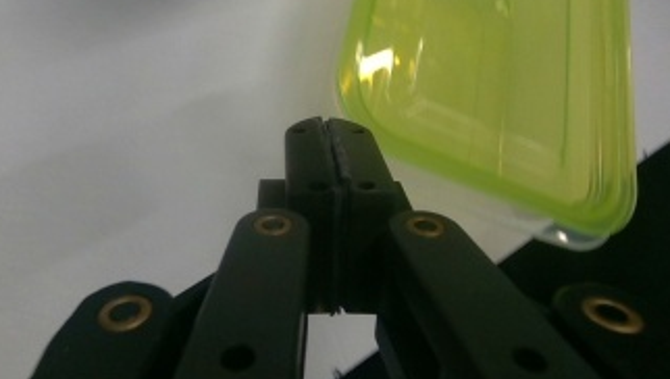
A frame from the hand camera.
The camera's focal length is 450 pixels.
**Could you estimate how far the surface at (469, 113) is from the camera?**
19.8 cm.

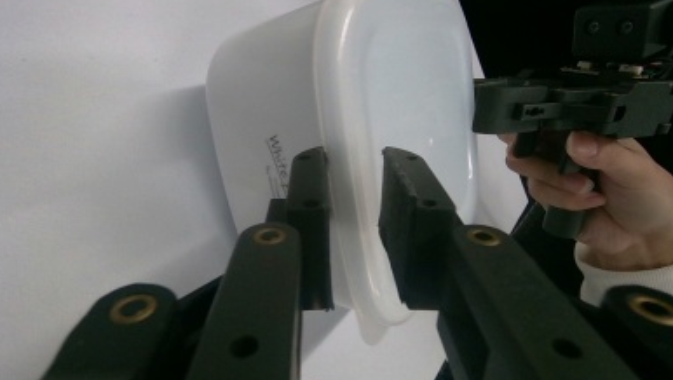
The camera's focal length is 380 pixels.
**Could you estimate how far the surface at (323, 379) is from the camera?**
17.6 cm.

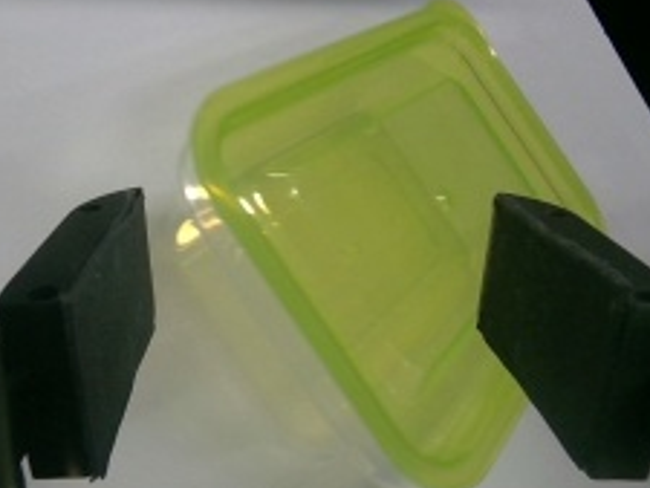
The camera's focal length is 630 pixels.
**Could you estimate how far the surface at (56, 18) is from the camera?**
18.4 cm.

